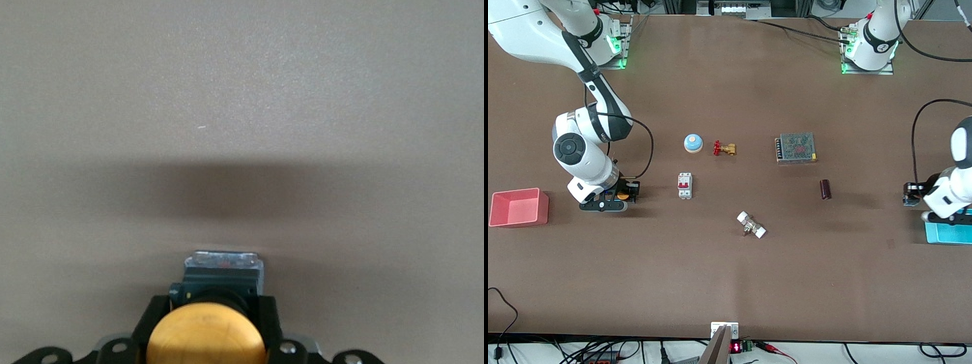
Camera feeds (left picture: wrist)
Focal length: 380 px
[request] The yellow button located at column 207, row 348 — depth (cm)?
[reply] 11.6 cm or so.
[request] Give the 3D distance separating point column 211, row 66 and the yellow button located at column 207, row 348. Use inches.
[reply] Just about 5.0 in.
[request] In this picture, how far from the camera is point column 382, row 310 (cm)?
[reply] Maybe 19.3 cm.
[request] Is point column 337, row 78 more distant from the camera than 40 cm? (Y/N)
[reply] N
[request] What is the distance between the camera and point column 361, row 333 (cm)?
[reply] Around 19.5 cm.
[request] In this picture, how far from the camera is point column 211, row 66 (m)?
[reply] Close to 0.182 m.
